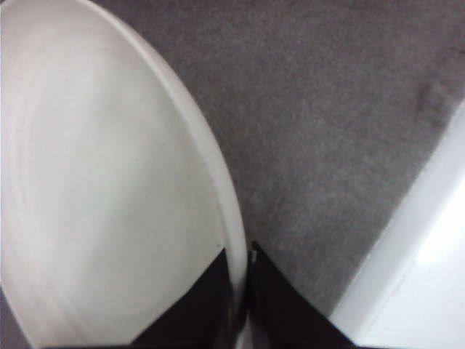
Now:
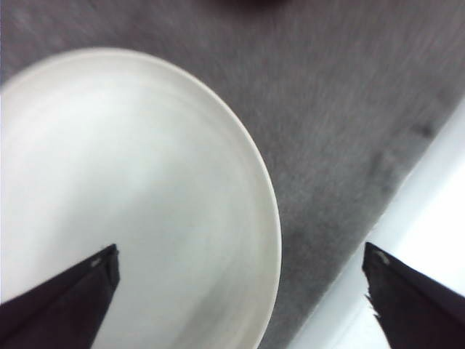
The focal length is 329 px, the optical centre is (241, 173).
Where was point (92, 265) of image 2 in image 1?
on the gripper
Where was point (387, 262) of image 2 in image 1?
on the gripper
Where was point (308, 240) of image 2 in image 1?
[354, 187]
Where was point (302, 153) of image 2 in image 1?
[340, 95]
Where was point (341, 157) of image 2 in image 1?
[383, 95]
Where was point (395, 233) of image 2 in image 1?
[450, 170]
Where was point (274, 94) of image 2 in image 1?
[303, 35]
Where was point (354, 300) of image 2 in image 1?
[409, 245]
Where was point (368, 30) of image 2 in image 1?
out of view
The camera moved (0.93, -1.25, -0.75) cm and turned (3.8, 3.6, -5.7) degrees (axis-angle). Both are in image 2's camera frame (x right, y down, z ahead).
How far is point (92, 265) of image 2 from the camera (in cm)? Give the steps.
In image 1: it moves with the camera, so can't triangulate
Depth by eye ~ 10.2 cm
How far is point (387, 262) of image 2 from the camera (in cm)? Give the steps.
In image 1: it moves with the camera, so can't triangulate
Depth by eye ~ 10.6 cm
